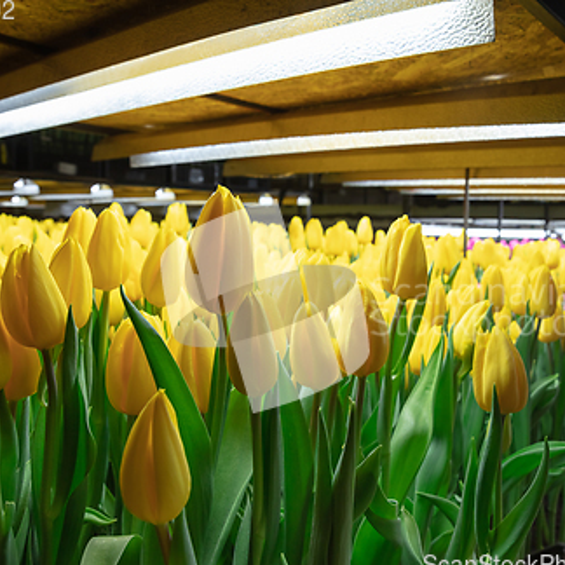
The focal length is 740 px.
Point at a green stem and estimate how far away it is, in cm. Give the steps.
Pixel: (388, 407)
Edges: (382, 487), (400, 300)
Span in pixels = √((400 - 382)² + (487 - 300)²) = 188 px
Actual span ≈ 11.5 cm
Depth = focal length · actual span / span in pixels = 740 · 11.5 / 188 = 45.3 cm
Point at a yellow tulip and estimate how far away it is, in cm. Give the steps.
Pixel: (156, 464)
Edges: (154, 524), (157, 391)
Span in pixels = √((157 - 154)² + (524 - 391)²) = 133 px
Actual span ≈ 5.9 cm
Depth = focal length · actual span / span in pixels = 740 · 5.9 / 133 = 32.8 cm
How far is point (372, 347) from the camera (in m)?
0.38
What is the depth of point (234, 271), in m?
0.35
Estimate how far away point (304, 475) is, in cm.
38.0
